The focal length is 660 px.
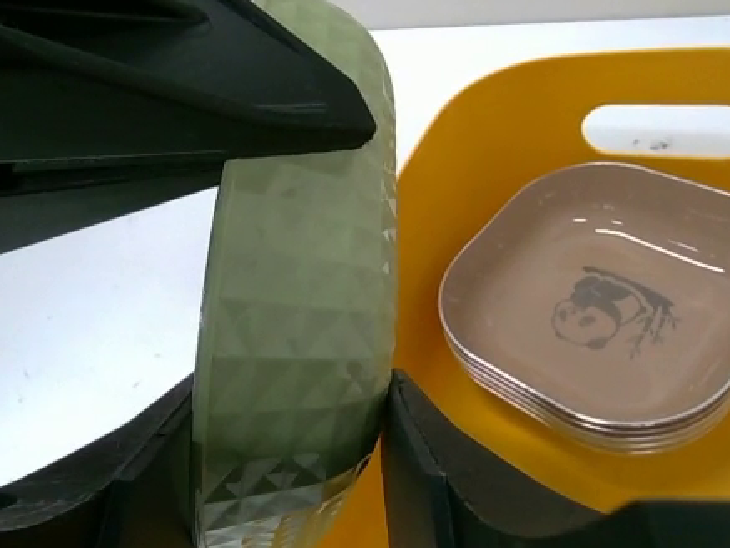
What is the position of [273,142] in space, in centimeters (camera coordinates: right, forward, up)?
(-1.6, 11.3, 2.2)

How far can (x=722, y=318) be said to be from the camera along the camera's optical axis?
319 millimetres

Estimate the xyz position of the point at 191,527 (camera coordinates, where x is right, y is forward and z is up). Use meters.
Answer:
(-0.030, 0.111, -0.044)

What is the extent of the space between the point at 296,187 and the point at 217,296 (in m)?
0.025

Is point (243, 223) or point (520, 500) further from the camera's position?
point (243, 223)

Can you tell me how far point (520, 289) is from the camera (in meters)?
0.363

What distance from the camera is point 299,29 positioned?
136mm

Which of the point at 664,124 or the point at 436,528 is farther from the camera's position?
the point at 664,124

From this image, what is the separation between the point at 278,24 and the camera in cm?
11.9

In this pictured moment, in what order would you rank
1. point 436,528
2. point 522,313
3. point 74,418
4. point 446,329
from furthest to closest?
point 74,418 > point 522,313 > point 446,329 > point 436,528

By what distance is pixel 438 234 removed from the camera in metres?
0.361

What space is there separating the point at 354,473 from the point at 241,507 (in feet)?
0.078

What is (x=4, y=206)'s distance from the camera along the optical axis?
3.74 inches

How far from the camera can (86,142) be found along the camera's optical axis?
8.9cm

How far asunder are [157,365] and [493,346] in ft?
0.830

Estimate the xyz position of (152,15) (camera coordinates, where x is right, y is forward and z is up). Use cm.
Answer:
(-3.4, 10.3, 4.1)

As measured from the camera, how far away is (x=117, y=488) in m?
0.077

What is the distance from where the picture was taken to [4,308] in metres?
0.578

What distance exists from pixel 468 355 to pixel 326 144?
21.0cm

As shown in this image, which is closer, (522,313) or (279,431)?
(279,431)

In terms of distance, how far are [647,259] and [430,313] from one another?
117 mm

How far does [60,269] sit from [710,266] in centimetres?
51.7

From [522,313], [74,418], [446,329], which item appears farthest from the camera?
[74,418]
